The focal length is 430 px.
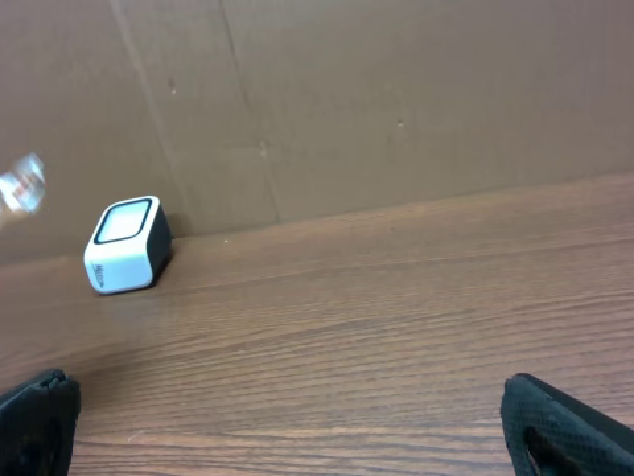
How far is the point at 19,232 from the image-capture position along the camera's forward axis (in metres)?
0.74

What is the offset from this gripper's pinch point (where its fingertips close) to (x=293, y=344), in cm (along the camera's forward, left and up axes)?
(29.9, 1.7, -6.3)

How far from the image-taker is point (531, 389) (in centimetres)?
8.8

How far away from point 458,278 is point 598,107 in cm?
30.4

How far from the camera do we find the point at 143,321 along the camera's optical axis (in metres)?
0.48

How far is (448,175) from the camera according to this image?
0.59 meters

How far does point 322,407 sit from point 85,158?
1.827ft

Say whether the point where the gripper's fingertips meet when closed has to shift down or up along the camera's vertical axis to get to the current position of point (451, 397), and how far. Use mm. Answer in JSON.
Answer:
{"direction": "down", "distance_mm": 79}

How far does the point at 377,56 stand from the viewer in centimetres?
53.7

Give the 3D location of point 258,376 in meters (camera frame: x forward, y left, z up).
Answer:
(0.366, 0.051, -0.118)

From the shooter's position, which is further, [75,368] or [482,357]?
[75,368]

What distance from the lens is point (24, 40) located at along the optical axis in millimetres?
583

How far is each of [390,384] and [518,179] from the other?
1.262 ft

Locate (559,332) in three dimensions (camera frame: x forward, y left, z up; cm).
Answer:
(34.1, -18.9, -7.4)

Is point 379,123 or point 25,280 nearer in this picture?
point 379,123

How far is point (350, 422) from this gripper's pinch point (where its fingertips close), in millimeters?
233

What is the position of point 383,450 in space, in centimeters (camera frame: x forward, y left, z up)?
(28.0, -4.3, -13.8)

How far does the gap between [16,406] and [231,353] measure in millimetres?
339

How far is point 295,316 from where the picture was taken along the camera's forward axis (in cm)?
43.2

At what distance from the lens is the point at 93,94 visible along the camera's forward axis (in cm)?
60.6

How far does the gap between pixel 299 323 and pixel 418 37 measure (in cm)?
36.9

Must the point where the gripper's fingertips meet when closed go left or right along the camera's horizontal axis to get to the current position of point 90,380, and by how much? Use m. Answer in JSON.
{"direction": "left", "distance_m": 0.217}

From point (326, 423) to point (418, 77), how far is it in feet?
1.40

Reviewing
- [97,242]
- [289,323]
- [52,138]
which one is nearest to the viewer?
[289,323]

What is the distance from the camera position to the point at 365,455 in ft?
0.92

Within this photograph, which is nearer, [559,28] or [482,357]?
[482,357]

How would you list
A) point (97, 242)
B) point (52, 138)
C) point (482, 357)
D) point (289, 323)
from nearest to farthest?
point (482, 357) → point (289, 323) → point (97, 242) → point (52, 138)
